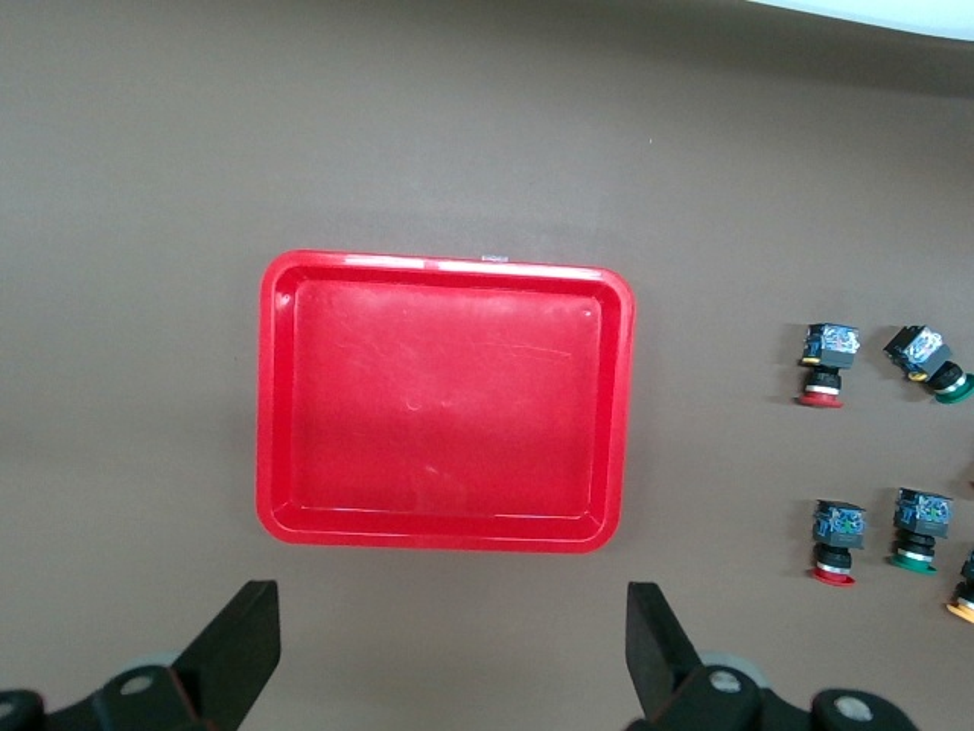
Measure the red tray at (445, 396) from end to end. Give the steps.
Physical size ≈ 32.9 cm
Edges: (260, 394), (626, 414)
Size in the image = √((626 − 260)² + (414 − 394)²) = 367 px
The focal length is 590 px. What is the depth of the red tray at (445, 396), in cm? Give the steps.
Distance from the camera = focal length × physical size ÷ size in the image = 590 × 32.9 ÷ 367 = 52.9 cm
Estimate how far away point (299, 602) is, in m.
0.568
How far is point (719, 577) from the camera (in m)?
0.593
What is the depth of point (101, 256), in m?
0.528
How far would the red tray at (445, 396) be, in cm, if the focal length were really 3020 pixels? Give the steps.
Distance from the camera = focal length × physical size ÷ size in the image = 3020 × 32.9 ÷ 367 = 270.7 cm
